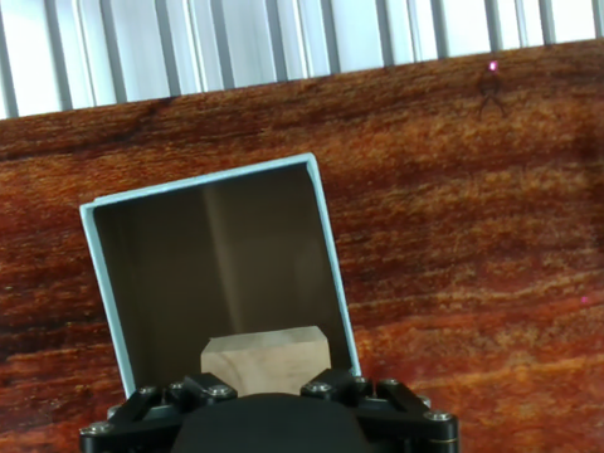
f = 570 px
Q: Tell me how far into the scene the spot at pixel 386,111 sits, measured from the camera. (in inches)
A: 17.0 in
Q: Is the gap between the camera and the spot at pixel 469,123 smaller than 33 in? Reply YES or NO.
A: YES
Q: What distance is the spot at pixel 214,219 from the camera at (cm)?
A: 41.9 cm
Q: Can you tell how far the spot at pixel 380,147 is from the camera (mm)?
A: 434 mm
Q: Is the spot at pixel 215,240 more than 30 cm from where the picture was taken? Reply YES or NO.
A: YES
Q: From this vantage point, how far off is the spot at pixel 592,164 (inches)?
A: 17.5 in
